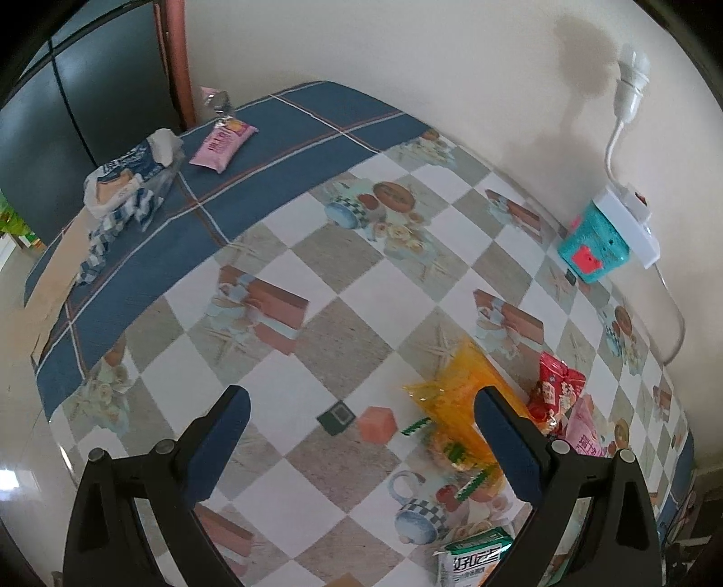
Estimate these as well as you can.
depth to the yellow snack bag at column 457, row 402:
0.156 meters.
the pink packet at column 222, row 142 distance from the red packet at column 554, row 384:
0.433 meters.
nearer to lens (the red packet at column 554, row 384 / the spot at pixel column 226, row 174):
The red packet at column 554, row 384.
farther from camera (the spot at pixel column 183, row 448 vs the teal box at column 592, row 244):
The teal box at column 592, row 244.
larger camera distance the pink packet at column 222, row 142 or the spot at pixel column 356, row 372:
The pink packet at column 222, row 142.
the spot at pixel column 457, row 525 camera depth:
0.167 meters.
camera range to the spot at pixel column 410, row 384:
0.213 meters.
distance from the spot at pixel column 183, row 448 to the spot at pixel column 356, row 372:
0.158 meters.
